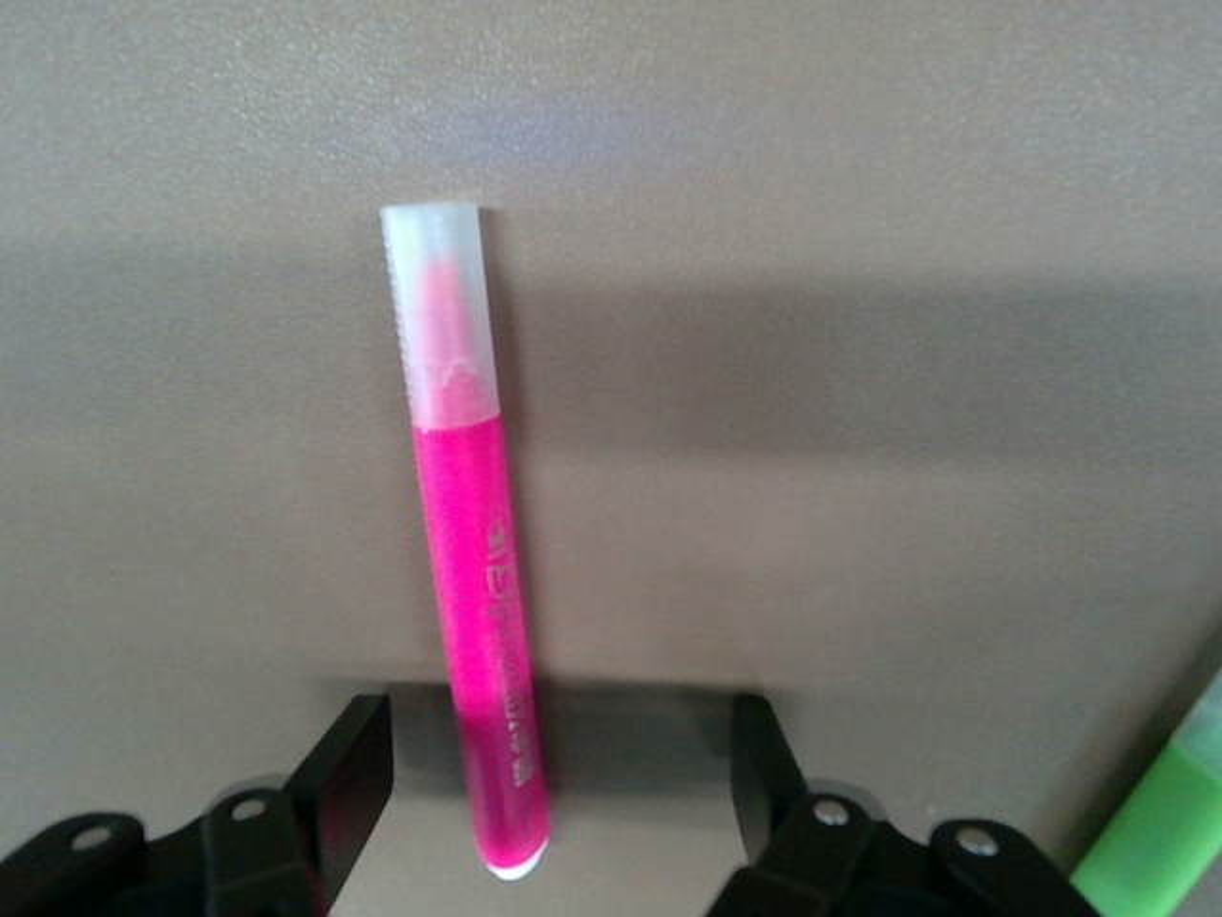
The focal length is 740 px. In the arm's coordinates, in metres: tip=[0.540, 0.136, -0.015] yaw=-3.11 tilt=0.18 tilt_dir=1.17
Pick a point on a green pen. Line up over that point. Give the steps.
Green pen: at (1159, 841)
Going straight down, the gripper lands at: (566, 730)
Offset right in the picture ≈ 0.117 m
Offset up in the picture ≈ -0.008 m
Picture right, in the arm's axes = (cos(yaw), sin(yaw)) = (cos(-3.11), sin(-3.11)) = (-1.000, -0.032)
Picture up, in the arm's axes = (-sin(yaw), cos(yaw)) = (0.032, -1.000)
Move = offset right * picture right + offset up * picture up = 0.117 * (-1.000, -0.032) + (-0.008) * (0.032, -1.000) = (-0.117, 0.004) m
Goal = tip + move = (0.540, 0.136) + (-0.117, 0.004) = (0.423, 0.140) m
Distance to move = sqrt((-0.117)^2 + 0.004^2) = 0.117 m
Lined up already (within 0.02 m)? 0.117 >= 0.02, so no
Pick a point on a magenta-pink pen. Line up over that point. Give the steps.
Magenta-pink pen: at (434, 256)
Going straight down, the gripper lands at: (566, 730)
Offset right in the picture ≈ -0.015 m
Offset up in the picture ≈ 0.102 m
Picture right, in the arm's axes = (cos(yaw), sin(yaw)) = (cos(-3.11), sin(-3.11)) = (-1.000, -0.032)
Picture up, in the arm's axes = (-sin(yaw), cos(yaw)) = (0.032, -1.000)
Move = offset right * picture right + offset up * picture up = -0.015 * (-1.000, -0.032) + 0.102 * (0.032, -1.000) = (0.018, -0.102) m
Goal = tip + move = (0.540, 0.136) + (0.018, -0.102) = (0.558, 0.034) m
Distance to move = sqrt(0.018^2 + (-0.102)^2) = 0.104 m
Lined up already (within 0.02 m)? 0.104 >= 0.02, so no
